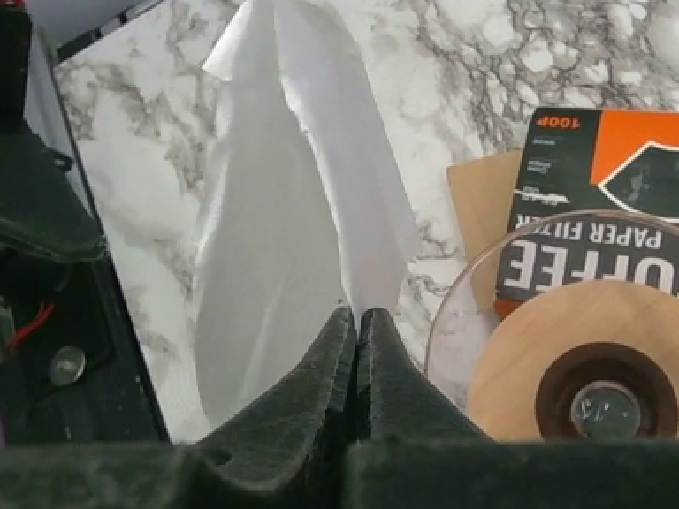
The surface at (x=510, y=230) and the surface at (x=427, y=152): distance?
0.132 meters

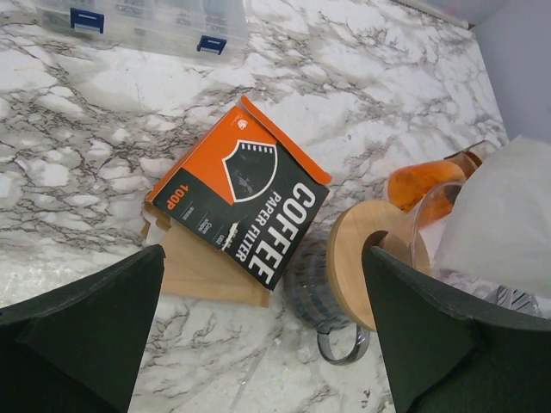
The surface at (x=434, y=126) and the surface at (x=149, y=138): distance?
0.481 meters

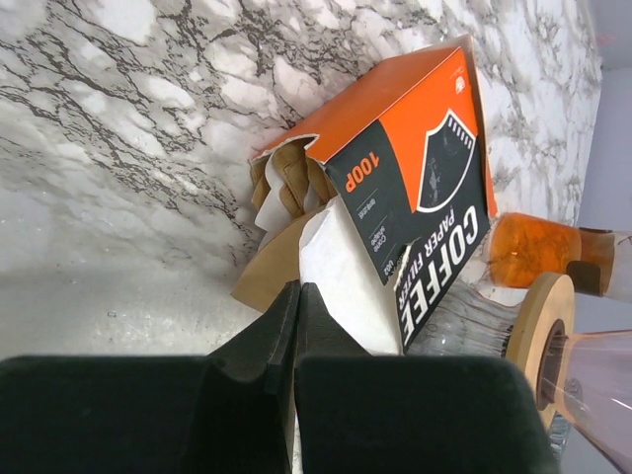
The surface at (x=307, y=115) and the surface at (x=196, y=418): distance?
0.203 meters

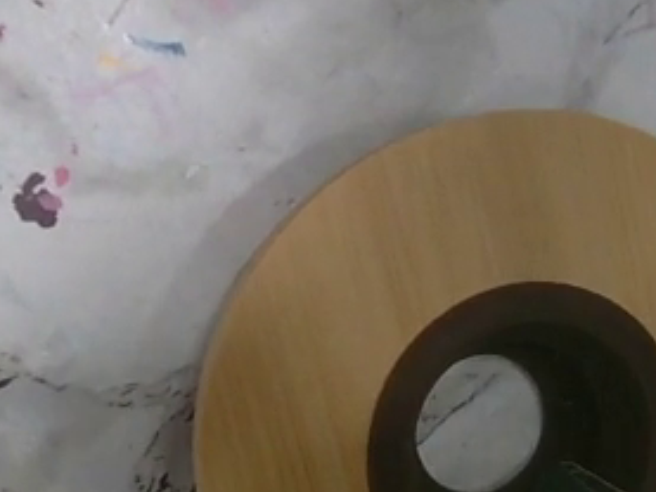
The surface at (x=110, y=263) and the surface at (x=619, y=438): distance?
0.103 meters

